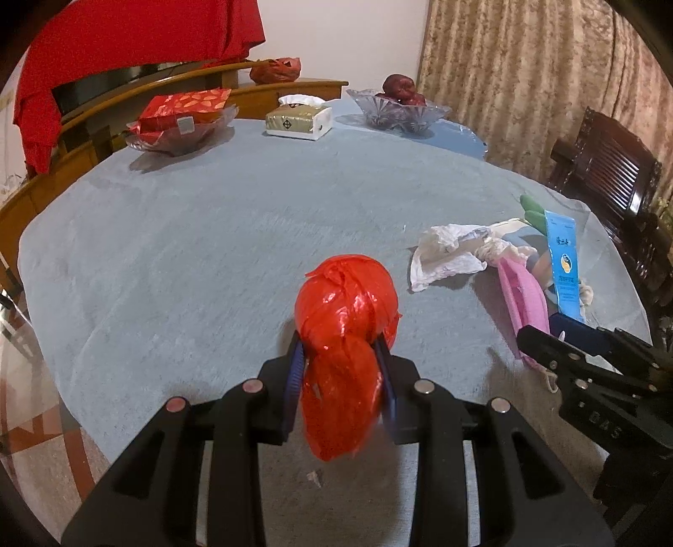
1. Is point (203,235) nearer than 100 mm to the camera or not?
no
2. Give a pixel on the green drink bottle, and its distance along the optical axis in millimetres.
not visible
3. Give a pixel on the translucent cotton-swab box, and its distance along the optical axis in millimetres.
translucent cotton-swab box not visible
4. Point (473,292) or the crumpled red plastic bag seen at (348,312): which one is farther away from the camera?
point (473,292)
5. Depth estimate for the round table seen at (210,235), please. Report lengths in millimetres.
232 mm
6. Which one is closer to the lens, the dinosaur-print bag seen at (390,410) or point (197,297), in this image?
dinosaur-print bag not found
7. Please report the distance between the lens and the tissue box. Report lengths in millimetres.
423 mm
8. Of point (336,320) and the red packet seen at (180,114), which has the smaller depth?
point (336,320)
